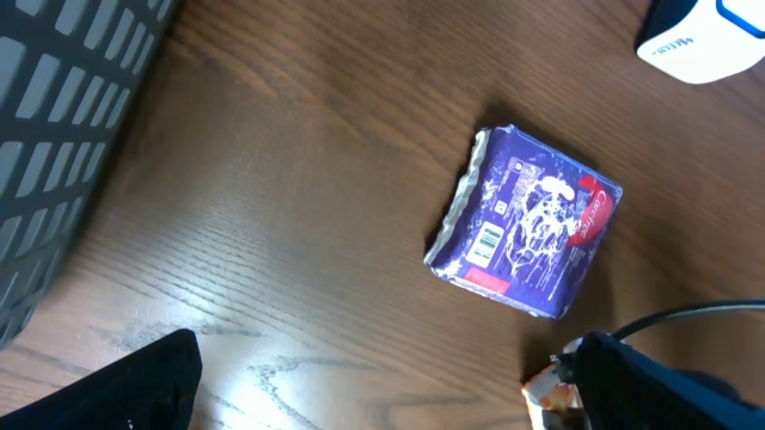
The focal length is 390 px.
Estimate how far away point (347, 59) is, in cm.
30.8
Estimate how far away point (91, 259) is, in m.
0.28
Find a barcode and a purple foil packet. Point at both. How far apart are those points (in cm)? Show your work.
Barcode: pixel (484, 246), depth ≈ 29.6 cm
Purple foil packet: pixel (532, 208), depth ≈ 30.0 cm
Gap across the image ≈ 4.8 cm
Depth gap = 30.0 - 29.6 = 0.4 cm
Straight-line distance = √(gap across the image² + depth gap²) = √(4.8² + 0.4²) = 4.8 cm
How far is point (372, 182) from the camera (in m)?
0.33
